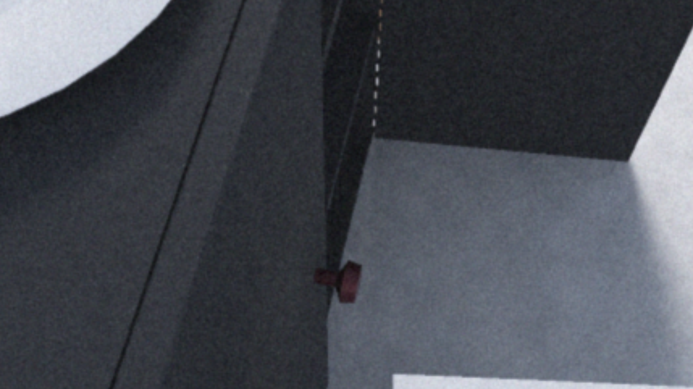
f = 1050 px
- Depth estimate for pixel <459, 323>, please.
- 963 millimetres.
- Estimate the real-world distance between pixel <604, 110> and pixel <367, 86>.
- 219 millimetres.
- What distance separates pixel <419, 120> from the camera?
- 1014 millimetres.
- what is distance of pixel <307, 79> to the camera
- 472 millimetres.
